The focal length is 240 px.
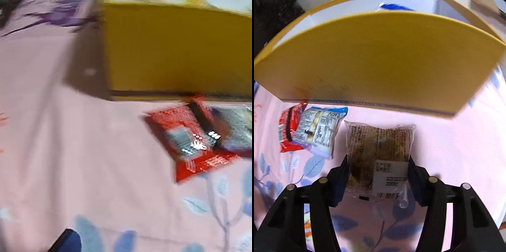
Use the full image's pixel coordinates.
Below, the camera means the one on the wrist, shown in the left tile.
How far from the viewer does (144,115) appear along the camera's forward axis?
0.26 m

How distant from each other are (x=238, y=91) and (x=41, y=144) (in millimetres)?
219

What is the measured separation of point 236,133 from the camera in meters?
0.21

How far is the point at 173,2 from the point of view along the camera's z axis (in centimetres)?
38.2

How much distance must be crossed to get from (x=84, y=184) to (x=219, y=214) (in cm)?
12.7

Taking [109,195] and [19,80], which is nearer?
[109,195]

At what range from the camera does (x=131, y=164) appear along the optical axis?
228mm

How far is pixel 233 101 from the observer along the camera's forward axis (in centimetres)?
25.9

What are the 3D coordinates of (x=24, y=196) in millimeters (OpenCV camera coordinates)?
(-102, 64, 217)

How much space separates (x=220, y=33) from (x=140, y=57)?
0.07 m

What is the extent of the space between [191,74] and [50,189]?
6.93 inches

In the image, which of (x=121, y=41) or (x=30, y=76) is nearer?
(x=121, y=41)

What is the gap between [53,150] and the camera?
0.799ft

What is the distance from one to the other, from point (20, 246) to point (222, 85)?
0.25 metres

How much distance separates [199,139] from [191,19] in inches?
4.23

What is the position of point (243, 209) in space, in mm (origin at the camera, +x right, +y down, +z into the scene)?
(106, 76, 194)

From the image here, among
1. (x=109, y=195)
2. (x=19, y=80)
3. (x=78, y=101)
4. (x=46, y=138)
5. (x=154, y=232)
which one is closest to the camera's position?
(x=154, y=232)

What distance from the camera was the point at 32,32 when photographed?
1.236ft

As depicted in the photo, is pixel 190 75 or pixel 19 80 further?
pixel 19 80

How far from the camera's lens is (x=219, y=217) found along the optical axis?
192 millimetres

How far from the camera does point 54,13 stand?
40.5 cm

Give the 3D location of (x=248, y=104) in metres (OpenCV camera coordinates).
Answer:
(0.140, -0.029, 0.257)

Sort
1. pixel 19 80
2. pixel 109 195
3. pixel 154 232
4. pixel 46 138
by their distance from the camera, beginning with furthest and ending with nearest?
pixel 19 80, pixel 46 138, pixel 109 195, pixel 154 232
